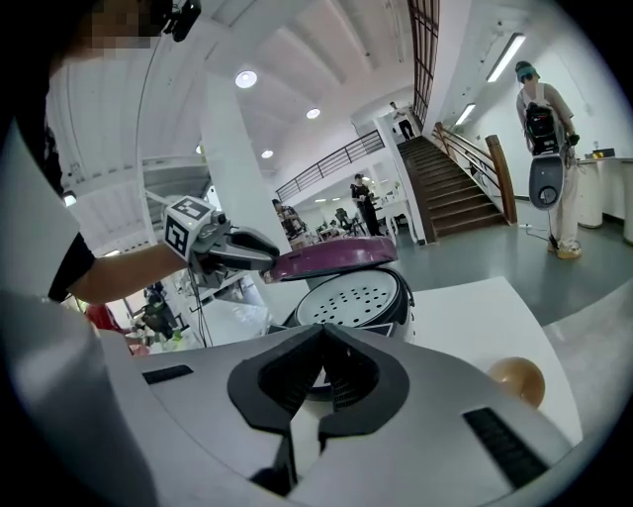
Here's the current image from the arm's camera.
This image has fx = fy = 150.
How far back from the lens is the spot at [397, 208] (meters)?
2.270 m
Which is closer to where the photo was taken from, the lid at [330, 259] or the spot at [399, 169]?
The lid at [330, 259]
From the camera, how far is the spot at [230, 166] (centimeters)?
73.4 cm
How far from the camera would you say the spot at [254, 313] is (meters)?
1.210 m
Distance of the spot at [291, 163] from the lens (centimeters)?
684.5 cm
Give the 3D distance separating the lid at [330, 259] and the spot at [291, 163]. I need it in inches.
322.2 in
